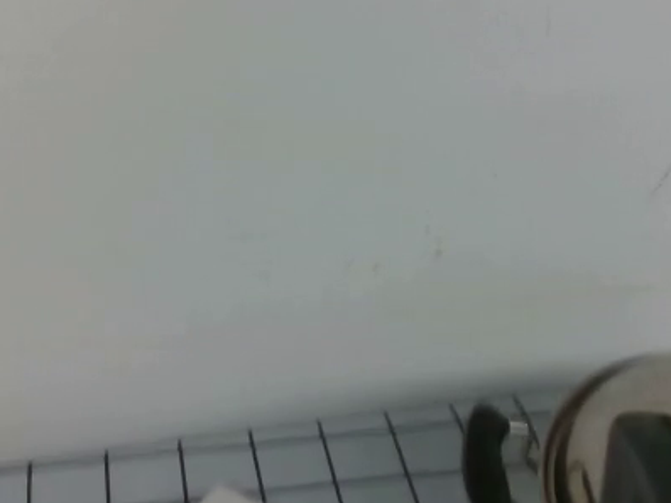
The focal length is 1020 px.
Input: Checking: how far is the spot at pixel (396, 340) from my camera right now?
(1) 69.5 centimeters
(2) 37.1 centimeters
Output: 1
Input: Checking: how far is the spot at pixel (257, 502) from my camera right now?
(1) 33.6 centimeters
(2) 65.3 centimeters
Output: 2
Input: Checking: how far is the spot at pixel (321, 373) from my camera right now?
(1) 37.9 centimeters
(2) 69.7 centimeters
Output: 2
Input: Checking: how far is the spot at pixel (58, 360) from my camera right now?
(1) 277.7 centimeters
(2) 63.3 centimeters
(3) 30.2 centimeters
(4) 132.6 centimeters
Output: 2
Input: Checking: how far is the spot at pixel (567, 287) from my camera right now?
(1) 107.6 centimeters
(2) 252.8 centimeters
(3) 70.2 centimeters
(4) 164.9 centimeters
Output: 3
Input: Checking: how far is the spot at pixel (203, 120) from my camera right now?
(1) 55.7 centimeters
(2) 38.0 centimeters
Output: 1
